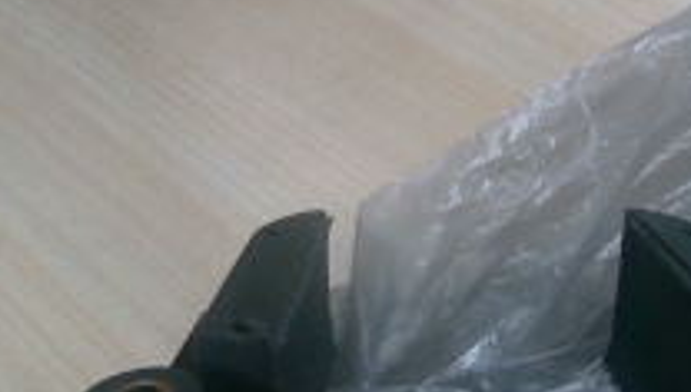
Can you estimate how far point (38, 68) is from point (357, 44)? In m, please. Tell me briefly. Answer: Roughly 0.069 m in a straight line.
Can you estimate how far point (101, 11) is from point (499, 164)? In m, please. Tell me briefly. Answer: Roughly 0.101 m in a straight line.
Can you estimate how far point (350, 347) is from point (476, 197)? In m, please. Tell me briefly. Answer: Roughly 0.032 m in a straight line.
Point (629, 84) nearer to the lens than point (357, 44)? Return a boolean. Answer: true
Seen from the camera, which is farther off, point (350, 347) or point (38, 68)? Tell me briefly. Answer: Point (38, 68), I'd say.
